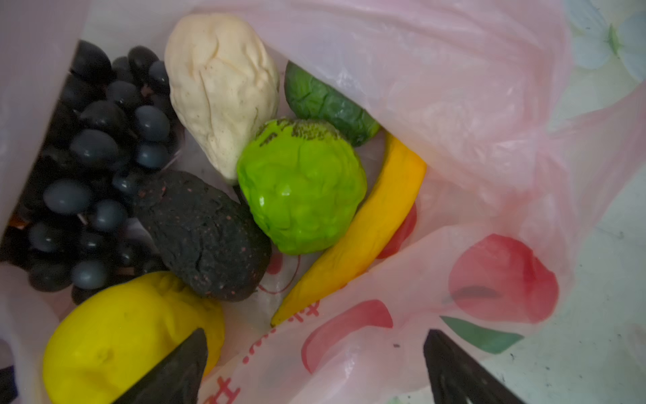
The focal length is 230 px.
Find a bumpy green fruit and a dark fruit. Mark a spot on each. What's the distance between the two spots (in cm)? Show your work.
Bumpy green fruit: at (301, 174), depth ~ 10.1 cm
Dark fruit: at (91, 62), depth ~ 13.0 cm
Gap across the image ~ 13.9 cm
Depth gap = 13.0 - 10.1 = 2.9 cm
Straight-line distance = sqrt(gap across the image**2 + depth gap**2) = sqrt(13.9**2 + 2.9**2) = 14.2 cm
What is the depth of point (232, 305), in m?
0.156
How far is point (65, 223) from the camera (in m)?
0.125
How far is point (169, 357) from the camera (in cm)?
7.5
